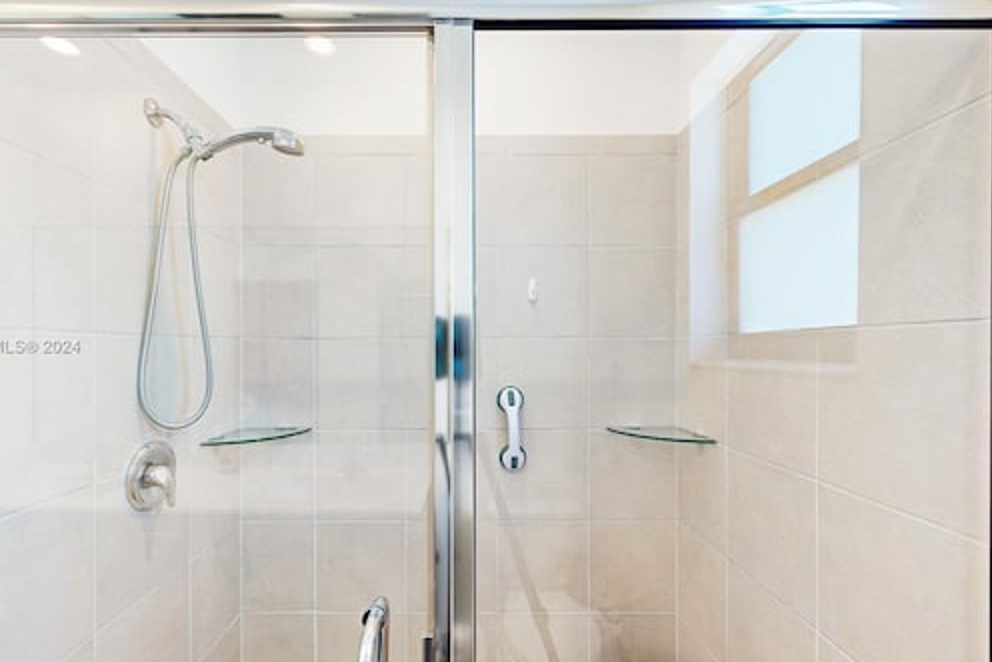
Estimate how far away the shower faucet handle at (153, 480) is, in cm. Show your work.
Opposite edges: (150, 440), (150, 511)
Actual size ≈ 10.7 cm
Size in the image = 511 - 440 = 71 px
Focal length ≈ 690 px
Distance from the camera = focal length · actual size / size in the image = 690 · 10.7 / 71 = 104.0 cm
